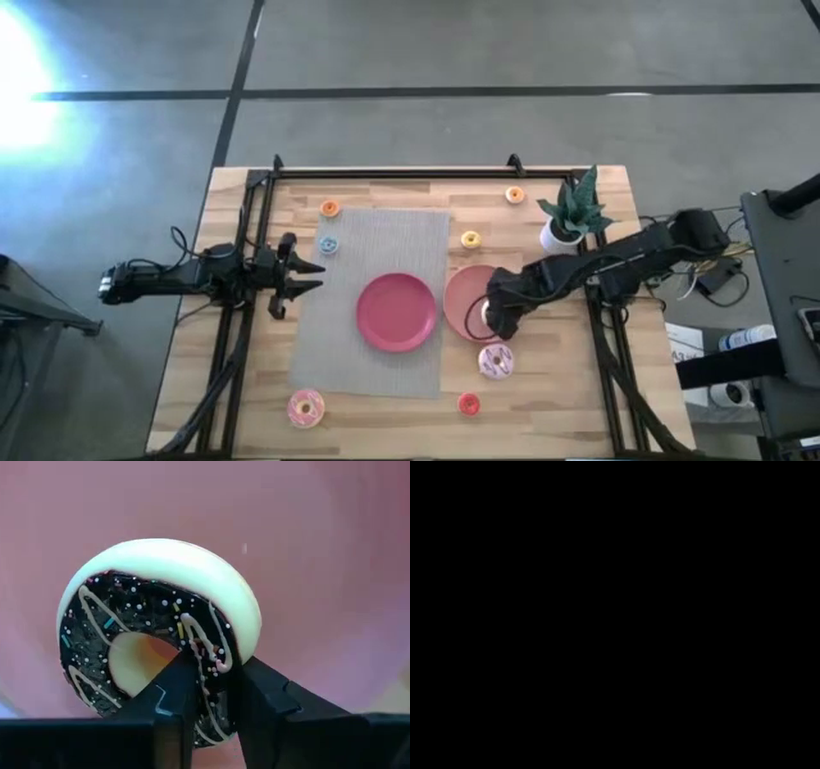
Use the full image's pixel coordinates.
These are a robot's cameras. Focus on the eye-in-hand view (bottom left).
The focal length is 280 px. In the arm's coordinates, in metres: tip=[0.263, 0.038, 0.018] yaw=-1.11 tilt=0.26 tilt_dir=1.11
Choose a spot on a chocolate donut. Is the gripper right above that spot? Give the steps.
Chocolate donut: at (162, 628)
Spot straight below the gripper: (219, 662)
Offset right in the picture ≈ -0.017 m
Offset up in the picture ≈ 0.017 m
Picture right, in the arm's axes = (cos(yaw), sin(yaw)) = (cos(-1.11), sin(-1.11)) = (0.445, -0.896)
Picture up, in the arm's axes = (-sin(yaw), cos(yaw)) = (0.896, 0.445)
Move = offset right * picture right + offset up * picture up = -0.017 * (0.445, -0.896) + 0.017 * (0.896, 0.445) = (0.008, 0.023) m
New position = tip + move = (0.263, 0.038) + (0.008, 0.023) = (0.271, 0.061) m
Length of the move = sqrt(0.008^2 + 0.023^2) = 0.024 m
Lined up (within 0.02 m)? 0.024 >= 0.02, so no
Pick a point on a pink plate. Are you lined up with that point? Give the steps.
Pink plate: at (346, 564)
Spot straight below the gripper: (219, 662)
Offset right in the picture ≈ 0.057 m
Offset up in the picture ≈ 0.039 m
Picture right, in the arm's axes = (cos(yaw), sin(yaw)) = (cos(-1.11), sin(-1.11)) = (0.445, -0.896)
Picture up, in the arm's axes = (-sin(yaw), cos(yaw)) = (0.896, 0.445)
Move = offset right * picture right + offset up * picture up = 0.057 * (0.445, -0.896) + 0.039 * (0.896, 0.445) = (0.060, -0.034) m
New position = tip + move = (0.263, 0.038) + (0.060, -0.034) = (0.323, 0.004) m
Length of the move = sqrt(0.060^2 + (-0.034)^2) = 0.069 m
Lined up (within 0.02 m)? 0.069 >= 0.02, so no
